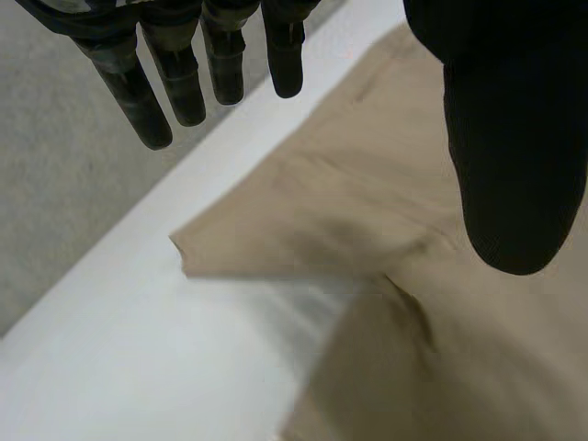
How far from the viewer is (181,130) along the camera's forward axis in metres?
0.68

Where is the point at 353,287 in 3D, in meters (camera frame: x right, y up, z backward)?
(0.045, -0.049, -0.277)

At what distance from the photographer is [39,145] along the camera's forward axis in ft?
1.88

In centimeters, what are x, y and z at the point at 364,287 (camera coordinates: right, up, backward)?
(5.2, -4.8, -27.0)

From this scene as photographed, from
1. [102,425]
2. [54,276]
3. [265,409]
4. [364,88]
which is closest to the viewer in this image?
[265,409]

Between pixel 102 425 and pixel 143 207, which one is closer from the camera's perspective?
pixel 102 425

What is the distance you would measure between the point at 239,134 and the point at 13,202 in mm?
381

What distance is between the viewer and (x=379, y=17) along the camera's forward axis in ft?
1.99

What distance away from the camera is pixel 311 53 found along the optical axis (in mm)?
683

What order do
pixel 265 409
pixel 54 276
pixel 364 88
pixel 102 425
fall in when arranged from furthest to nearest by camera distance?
pixel 54 276
pixel 364 88
pixel 102 425
pixel 265 409

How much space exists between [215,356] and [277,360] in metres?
0.07

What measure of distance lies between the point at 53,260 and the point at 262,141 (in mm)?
432

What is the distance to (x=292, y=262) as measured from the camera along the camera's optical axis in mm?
334

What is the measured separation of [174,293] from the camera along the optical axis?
40.8 centimetres

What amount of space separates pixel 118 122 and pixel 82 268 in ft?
0.86

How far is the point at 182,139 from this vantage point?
689 millimetres

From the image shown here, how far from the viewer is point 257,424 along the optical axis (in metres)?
0.24

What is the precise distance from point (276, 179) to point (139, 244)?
0.25 metres

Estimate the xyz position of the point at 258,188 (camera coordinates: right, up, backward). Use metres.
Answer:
(-0.046, 0.044, -0.460)

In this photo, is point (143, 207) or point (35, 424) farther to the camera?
point (143, 207)

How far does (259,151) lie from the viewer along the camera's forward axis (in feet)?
1.74

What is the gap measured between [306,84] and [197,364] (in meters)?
0.47

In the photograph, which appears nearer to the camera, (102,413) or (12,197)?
(102,413)
